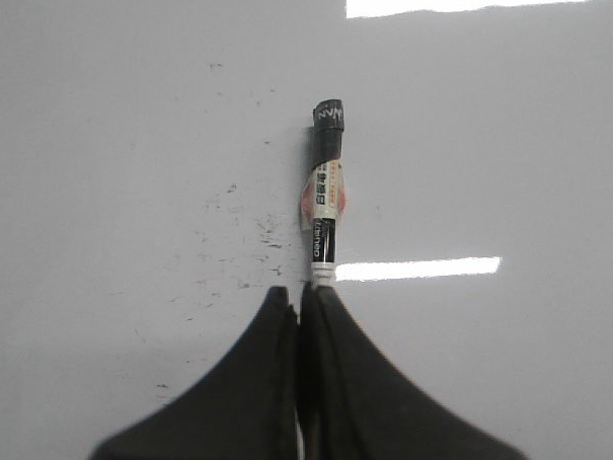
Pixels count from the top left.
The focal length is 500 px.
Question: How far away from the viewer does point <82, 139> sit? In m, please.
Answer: I'd estimate 0.347m.

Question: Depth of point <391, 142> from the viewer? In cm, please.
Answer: Roughly 34.9cm.

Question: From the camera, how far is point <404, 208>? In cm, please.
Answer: Its depth is about 34.2cm.

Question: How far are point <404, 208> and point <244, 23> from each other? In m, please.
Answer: Best guess: 0.179m.

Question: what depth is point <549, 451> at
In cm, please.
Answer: 32.1cm from the camera.

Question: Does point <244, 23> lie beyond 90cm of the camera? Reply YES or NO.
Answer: NO

